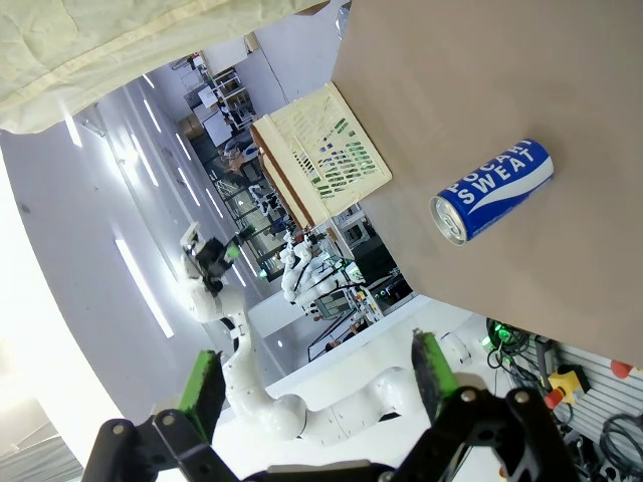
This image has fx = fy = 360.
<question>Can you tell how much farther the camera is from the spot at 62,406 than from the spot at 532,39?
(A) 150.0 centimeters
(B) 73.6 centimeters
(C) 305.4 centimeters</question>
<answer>A</answer>
